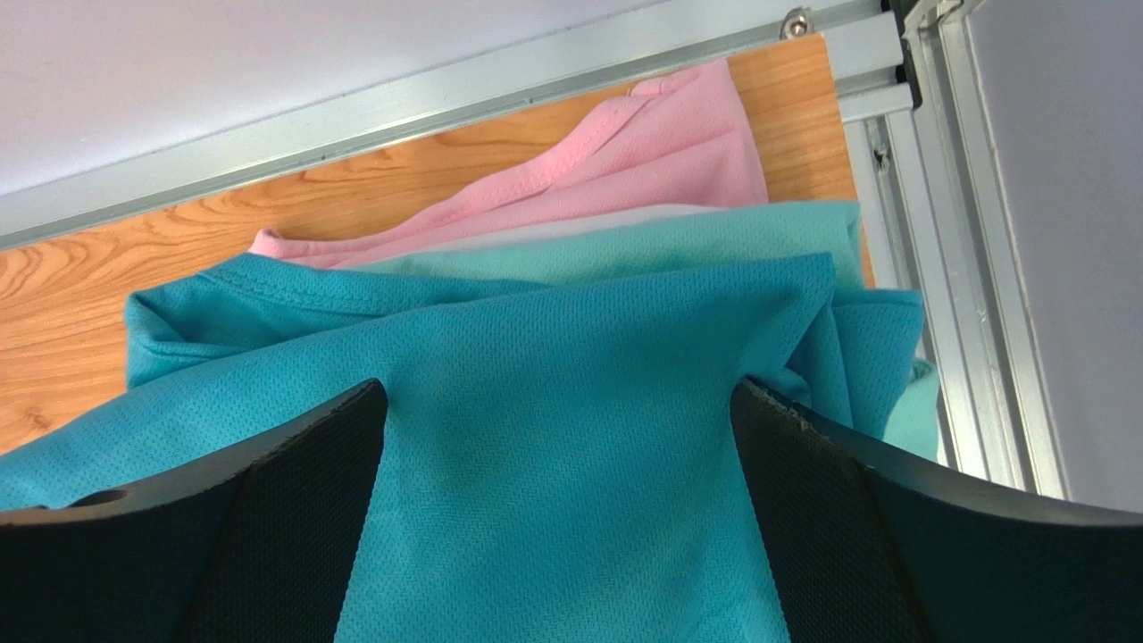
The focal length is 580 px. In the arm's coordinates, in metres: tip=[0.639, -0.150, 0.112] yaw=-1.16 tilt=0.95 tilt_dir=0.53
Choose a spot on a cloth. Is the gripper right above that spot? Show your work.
Cloth: pixel (661, 148)
Going straight down, the gripper lands at: (562, 385)
Offset right in the image ≈ 0.026 m
Offset up in the image ≈ 0.082 m
Image right, in the arm's axes = (cos(yaw), sin(yaw)) = (cos(-1.16), sin(-1.16)) = (0.399, -0.917)
Image up, in the arm's axes = (-sin(yaw), cos(yaw)) = (0.917, 0.399)
Move = offset right × image right + offset up × image up = 0.026 × (0.399, -0.917) + 0.082 × (0.917, 0.399) = (0.086, 0.009) m
New position = tip + move = (0.639, -0.150) + (0.086, 0.009) = (0.725, -0.141) m
Length of the move = √(0.086² + 0.009²) = 0.086 m
Lined up (within 0.02 m)? 0.086 ≥ 0.02, so no
